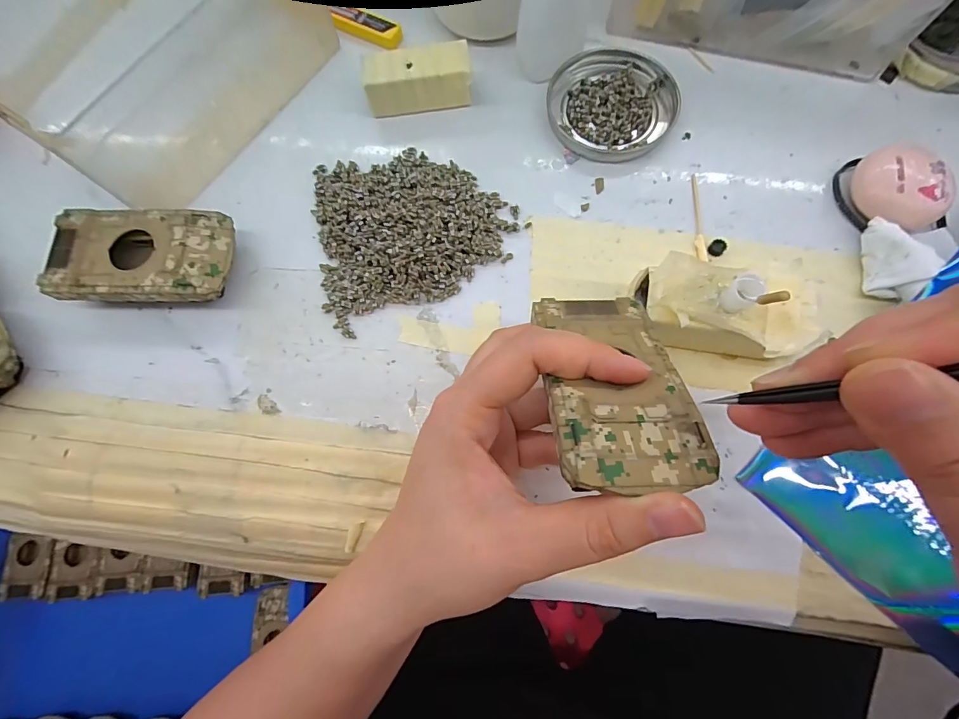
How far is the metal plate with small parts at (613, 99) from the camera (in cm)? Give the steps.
Opposite edges: (546, 104), (681, 104)
Actual span ≈ 8.5 cm
Span in pixels = 681 - 546 = 135 px
Focal length ≈ 440 px
Distance from the camera = focal length × actual span / span in pixels = 440 × 8.5 / 135 = 27.7 cm
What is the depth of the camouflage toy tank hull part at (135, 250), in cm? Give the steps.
Opposite edges: (48, 255), (233, 255)
Actual span ≈ 10.4 cm
Span in pixels = 233 - 48 = 185 px
Distance from the camera = focal length × actual span / span in pixels = 440 × 10.4 / 185 = 24.7 cm
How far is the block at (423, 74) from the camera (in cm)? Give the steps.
Opposite edges: (362, 86), (471, 71)
Actual span ≈ 6.9 cm
Span in pixels = √((471 - 362)² + (86 - 71)²) = 110 px
Distance from the camera = focal length × actual span / span in pixels = 440 × 6.9 / 110 = 27.6 cm
